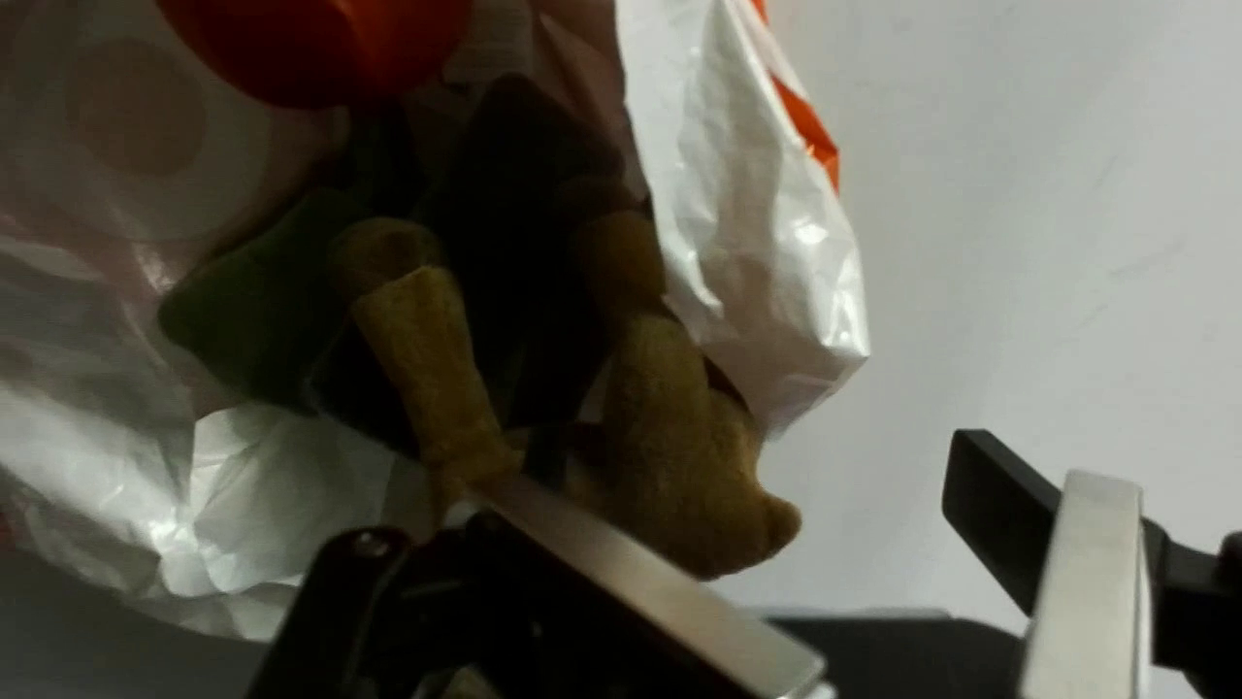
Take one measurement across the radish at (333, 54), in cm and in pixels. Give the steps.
True span ≈ 6.8 cm
Opposite edges: (197, 54), (450, 54)
Span in pixels = 450 - 197 = 253 px
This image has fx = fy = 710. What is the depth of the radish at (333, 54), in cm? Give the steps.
Depth = focal length · true span / span in pixels = 710 · 6.8 / 253 = 19.1 cm
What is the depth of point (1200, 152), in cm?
28.4
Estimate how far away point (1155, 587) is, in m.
0.091
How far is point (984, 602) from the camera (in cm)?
35.2
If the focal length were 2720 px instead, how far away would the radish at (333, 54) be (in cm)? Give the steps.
Depth = focal length · true span / span in pixels = 2720 · 6.8 / 253 = 73.1 cm
